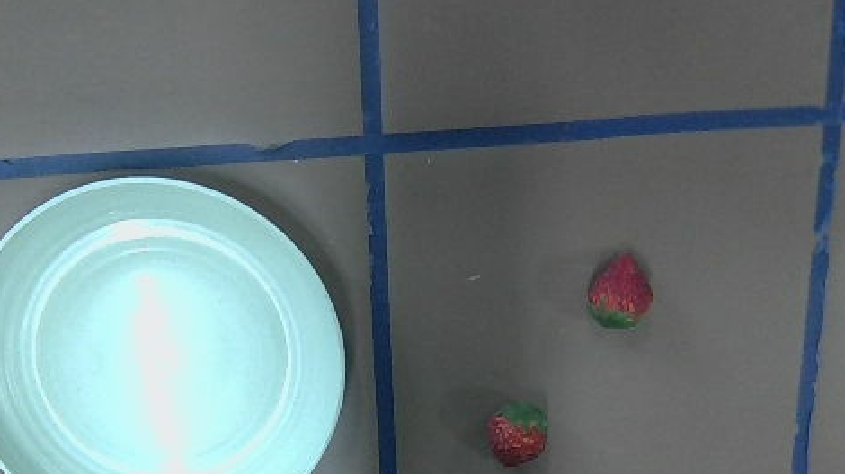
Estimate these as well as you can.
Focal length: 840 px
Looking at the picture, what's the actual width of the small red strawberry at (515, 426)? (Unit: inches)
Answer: 1.2 in.
